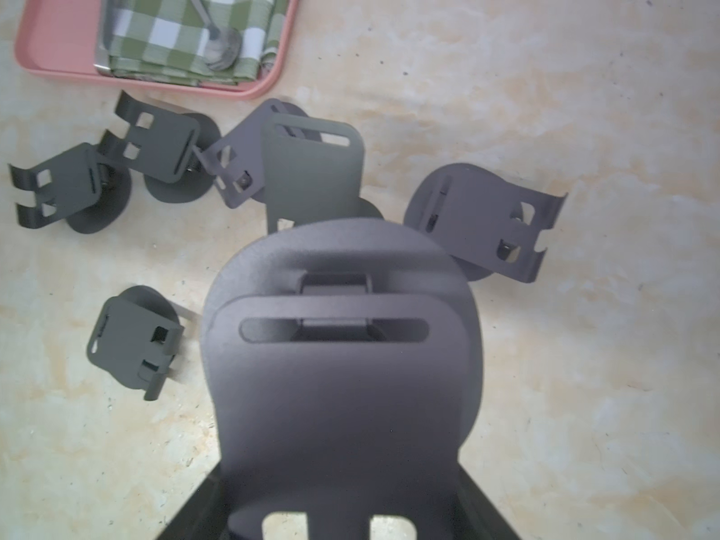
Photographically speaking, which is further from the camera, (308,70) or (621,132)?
(308,70)

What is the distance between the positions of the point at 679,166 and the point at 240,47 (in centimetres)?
34.4

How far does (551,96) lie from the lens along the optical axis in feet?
0.797

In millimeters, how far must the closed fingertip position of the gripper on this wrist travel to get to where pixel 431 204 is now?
175

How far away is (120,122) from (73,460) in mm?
303

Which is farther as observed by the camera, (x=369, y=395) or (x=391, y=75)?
(x=391, y=75)

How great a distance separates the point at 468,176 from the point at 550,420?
167mm

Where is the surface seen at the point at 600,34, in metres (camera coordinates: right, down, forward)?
(0.176, -0.161, 0.245)

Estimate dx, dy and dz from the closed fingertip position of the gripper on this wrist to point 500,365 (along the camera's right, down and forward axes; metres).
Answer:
(0.105, 0.008, 0.128)

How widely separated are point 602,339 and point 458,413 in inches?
8.10

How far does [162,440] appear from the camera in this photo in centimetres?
24.3

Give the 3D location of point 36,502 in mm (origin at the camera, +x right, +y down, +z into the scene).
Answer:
(-300, 200, 249)

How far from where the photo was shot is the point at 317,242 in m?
0.079

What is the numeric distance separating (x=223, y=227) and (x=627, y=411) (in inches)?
12.84

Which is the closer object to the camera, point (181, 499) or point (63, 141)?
point (181, 499)

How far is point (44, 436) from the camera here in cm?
25.8

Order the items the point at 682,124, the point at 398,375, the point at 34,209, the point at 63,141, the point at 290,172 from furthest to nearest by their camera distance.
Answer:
the point at 63,141 → the point at 34,209 → the point at 682,124 → the point at 290,172 → the point at 398,375

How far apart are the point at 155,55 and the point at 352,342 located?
0.348 metres

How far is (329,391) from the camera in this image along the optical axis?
2.58 inches

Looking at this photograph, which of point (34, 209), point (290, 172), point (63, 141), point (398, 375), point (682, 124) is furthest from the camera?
point (63, 141)

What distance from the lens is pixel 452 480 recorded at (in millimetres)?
69

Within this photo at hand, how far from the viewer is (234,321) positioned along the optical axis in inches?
2.54

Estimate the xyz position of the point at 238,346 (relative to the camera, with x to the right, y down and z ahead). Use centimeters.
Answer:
(-2.7, 1.6, 6.4)

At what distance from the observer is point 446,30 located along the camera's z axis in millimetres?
262

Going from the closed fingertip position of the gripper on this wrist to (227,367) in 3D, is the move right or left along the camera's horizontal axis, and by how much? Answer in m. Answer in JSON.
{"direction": "left", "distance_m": 0.024}

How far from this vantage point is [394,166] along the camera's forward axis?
252mm

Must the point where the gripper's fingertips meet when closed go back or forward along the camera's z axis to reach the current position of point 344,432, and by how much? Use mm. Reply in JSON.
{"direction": "back", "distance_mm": 26}
